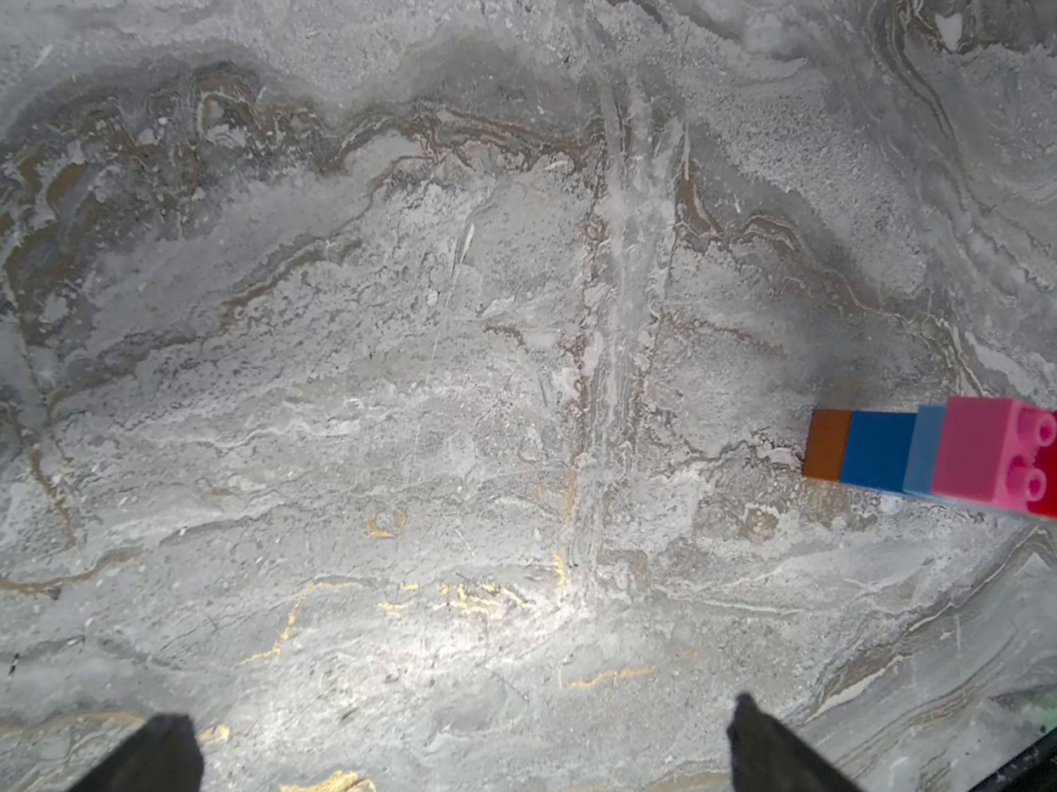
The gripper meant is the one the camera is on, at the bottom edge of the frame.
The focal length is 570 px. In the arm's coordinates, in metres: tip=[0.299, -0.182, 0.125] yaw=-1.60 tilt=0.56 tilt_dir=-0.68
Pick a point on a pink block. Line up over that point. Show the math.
Pink block: pixel (997, 430)
Where the gripper would land: (350, 570)
Gap right in the picture: about 0.192 m
Gap up in the picture: about 0.047 m
Picture right, in the arm's axes = (cos(yaw), sin(yaw)) = (cos(-1.60), sin(-1.60)) = (-0.029, -1.000)
Picture up, in the arm's axes = (-sin(yaw), cos(yaw)) = (1.000, -0.029)
Move = gap right * picture right + gap up * picture up = 0.192 * (-0.029, -1.000) + 0.047 * (1.000, -0.029) = (0.041, -0.193) m
Goal = tip + move = (0.299, -0.182) + (0.041, -0.193) = (0.340, -0.375) m
Distance to move = sqrt(0.041^2 + (-0.193)^2) = 0.197 m
Lined up to begin with (within 0.02 m)? 0.197 >= 0.02, so no
